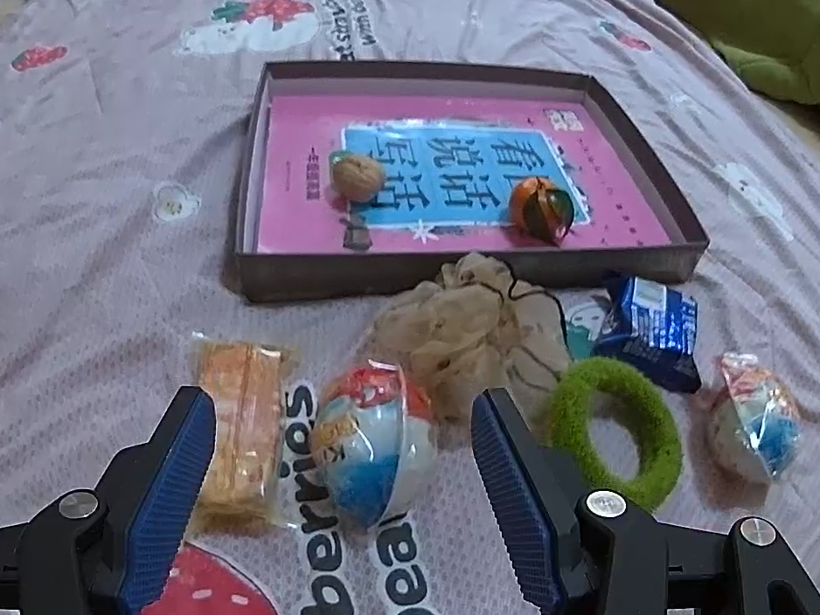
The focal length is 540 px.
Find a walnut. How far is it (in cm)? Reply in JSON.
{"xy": [357, 176], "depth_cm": 33.7}
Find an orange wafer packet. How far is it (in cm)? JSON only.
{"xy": [243, 438], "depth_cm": 21.3}
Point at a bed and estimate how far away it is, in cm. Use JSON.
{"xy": [6, 217], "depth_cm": 32.3}
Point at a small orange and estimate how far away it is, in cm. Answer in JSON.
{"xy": [540, 204], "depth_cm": 31.0}
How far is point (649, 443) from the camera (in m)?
0.217
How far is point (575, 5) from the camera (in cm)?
62.3
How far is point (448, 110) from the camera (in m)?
0.434
